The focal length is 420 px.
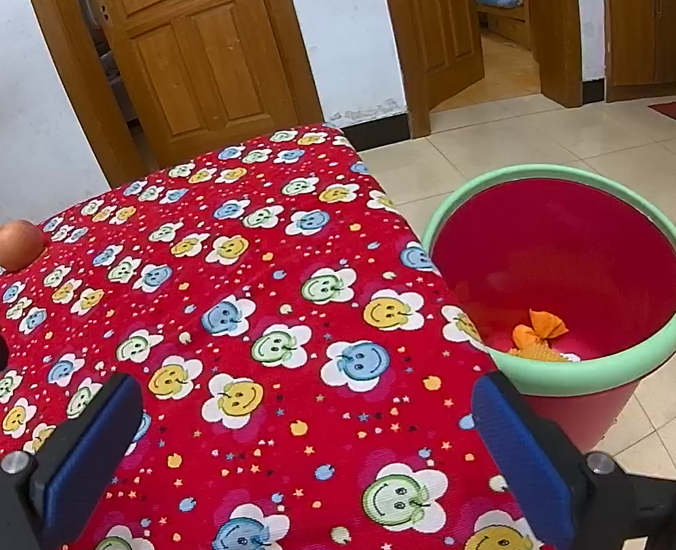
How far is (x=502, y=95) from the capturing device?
1.975 meters

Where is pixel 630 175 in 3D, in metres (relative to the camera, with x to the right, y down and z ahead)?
(1.108, -0.356, 1.247)

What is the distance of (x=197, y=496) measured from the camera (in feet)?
0.602

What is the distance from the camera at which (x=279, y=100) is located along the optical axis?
5.618 feet

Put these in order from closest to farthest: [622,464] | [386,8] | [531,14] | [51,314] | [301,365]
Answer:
[301,365] → [51,314] → [622,464] → [386,8] → [531,14]

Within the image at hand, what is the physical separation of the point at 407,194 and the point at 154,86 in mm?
1284

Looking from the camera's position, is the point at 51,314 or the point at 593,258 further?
the point at 593,258

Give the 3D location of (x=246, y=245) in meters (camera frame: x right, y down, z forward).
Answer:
(-0.079, -0.025, 0.350)

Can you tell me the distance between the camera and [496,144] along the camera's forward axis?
157.3 centimetres

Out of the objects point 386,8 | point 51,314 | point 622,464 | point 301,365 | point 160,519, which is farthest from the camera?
point 386,8

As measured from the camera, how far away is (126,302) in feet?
1.048

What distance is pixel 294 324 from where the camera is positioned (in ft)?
0.874

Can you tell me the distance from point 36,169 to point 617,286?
2.031 meters

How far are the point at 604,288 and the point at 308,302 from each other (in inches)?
13.16

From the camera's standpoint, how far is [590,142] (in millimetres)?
1459

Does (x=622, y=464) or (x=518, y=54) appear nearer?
(x=622, y=464)

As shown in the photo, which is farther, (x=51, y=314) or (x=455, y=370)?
(x=51, y=314)

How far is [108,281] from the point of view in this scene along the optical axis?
1.147 ft

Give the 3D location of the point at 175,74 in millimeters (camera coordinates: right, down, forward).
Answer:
(-735, -919, 1646)

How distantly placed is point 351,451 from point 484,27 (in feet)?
13.503

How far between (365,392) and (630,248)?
0.309m

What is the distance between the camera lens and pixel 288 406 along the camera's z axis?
0.219 metres

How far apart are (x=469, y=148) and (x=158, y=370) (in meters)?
1.593
